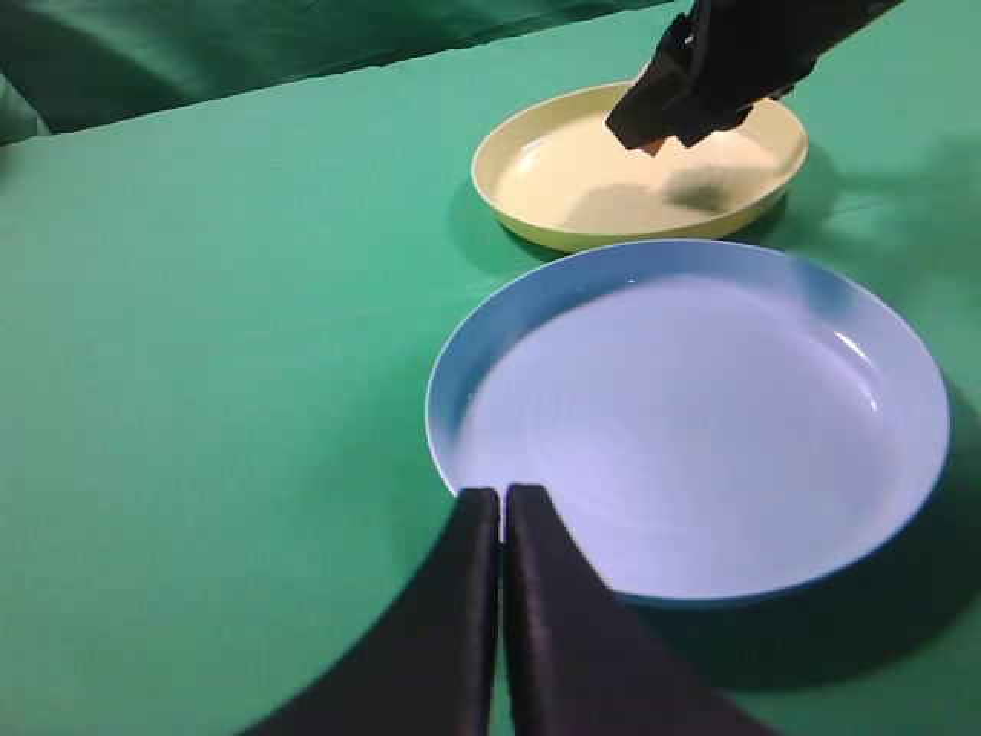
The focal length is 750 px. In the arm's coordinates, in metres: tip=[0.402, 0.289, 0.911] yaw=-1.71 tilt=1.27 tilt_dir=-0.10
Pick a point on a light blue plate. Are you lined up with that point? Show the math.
Light blue plate: pixel (460, 368)
Spot straight below the gripper: below the picture
Gap right in the picture ≈ -0.031 m
Gap up in the picture ≈ 0.180 m
Picture right, in the arm's axes = (cos(yaw), sin(yaw)) = (cos(-1.71), sin(-1.71)) = (-0.139, -0.990)
Picture up, in the arm's axes = (-sin(yaw), cos(yaw)) = (0.990, -0.139)
Move = gap right · picture right + gap up · picture up = -0.031 · (-0.139, -0.990) + 0.180 · (0.990, -0.139) = (0.183, 0.006) m
New position = tip + move = (0.402, 0.289) + (0.183, 0.006) = (0.585, 0.295) m
Distance to move = √(0.183² + 0.006²) = 0.183 m
Lined up (within 0.02 m)? 0.183 ≥ 0.02, so no
